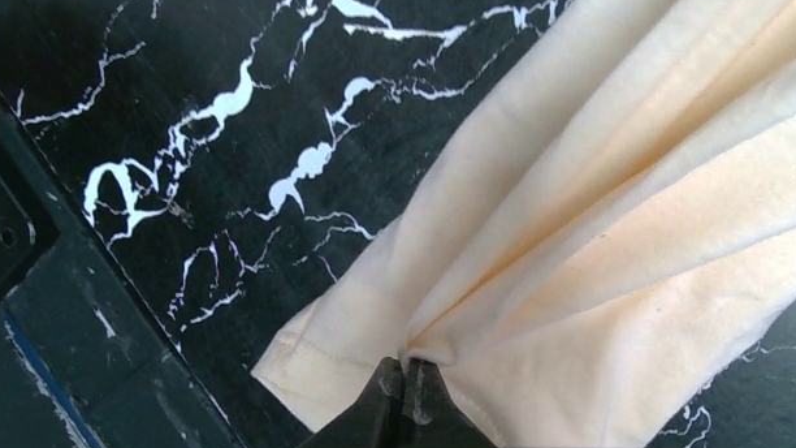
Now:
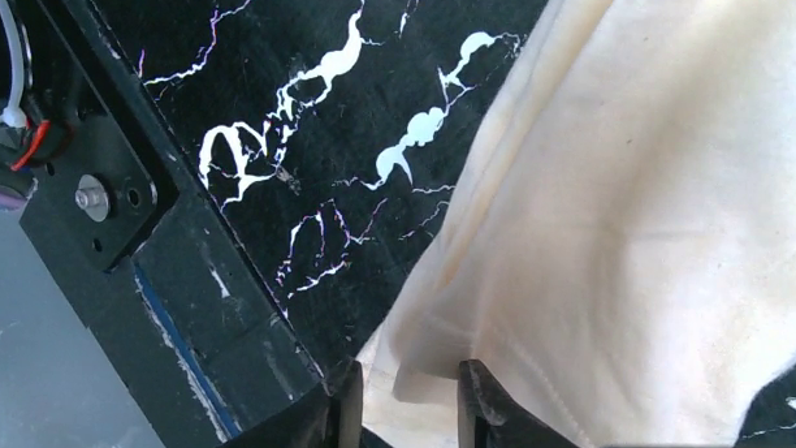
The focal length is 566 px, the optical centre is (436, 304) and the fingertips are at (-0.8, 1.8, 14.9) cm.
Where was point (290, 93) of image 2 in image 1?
[183, 131]
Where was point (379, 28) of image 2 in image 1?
[269, 73]
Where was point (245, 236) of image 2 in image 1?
[134, 272]
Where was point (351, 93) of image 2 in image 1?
[244, 131]
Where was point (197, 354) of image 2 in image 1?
[76, 402]
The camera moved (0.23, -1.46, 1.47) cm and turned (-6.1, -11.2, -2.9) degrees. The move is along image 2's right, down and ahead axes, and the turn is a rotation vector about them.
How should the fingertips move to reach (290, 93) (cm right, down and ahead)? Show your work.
In image 1: (183, 131)
Lens distortion: small
Without the rotation = (183, 131) rotated by (6.1, 11.2, 2.9) degrees = (310, 66)
Disparity in y = 66 - 93 = -27 px
Pixels from centre = 66 - 304 = -238 px
Depth = (focal length * move down - pixels from centre * move ahead) / disparity = (566 * (-1.46) - (-238) * 1.47) / (-27) = (-826.36 - (-349.86)) / (-27) = -476.5 / (-27) = 17.6 cm
Right of the camera = (x - centre x) * depth / focal length = (290 - 436) * 17.6 / 566 = -4.5 cm
Down from the camera = (y - centre y) * depth / focal length = (93 - 304) * 17.6 / 566 = -6.6 cm
From the fingertips = (right, down, depth) - fingertips = (-4.5, -6.6, 17.6) - (-0.8, 1.8, 14.9) = (-3.7, -8.4, 2.7) cm
Would closing now pinch that exact spot? no
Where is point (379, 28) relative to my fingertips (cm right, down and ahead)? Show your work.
In image 1: (269, 73)
Lens distortion: small
Without the rotation = (269, 73) rotated by (6.1, 11.2, 2.9) degrees = (392, 4)
Disparity in y = 4 - 28 = -24 px
Pixels from centre = 4 - 304 = -300 px
Depth = (focal length * move down - pixels from centre * move ahead) / disparity = (566 * (-1.46) - (-300) * 1.47) / (-24) = (-826.36 - (-441)) / (-24) = -385.36 / (-24) = 16.1 cm
Right of the camera = (x - centre x) * depth / focal length = (379 - 436) * 16.1 / 566 = -1.6 cm
Down from the camera = (y - centre y) * depth / focal length = (28 - 304) * 16.1 / 566 = -7.9 cm
From the fingertips = (right, down, depth) - fingertips = (-1.6, -7.9, 16.1) - (-0.8, 1.8, 14.9) = (-0.8, -9.7, 1.2) cm
Would closing now pinch that exact spot? no
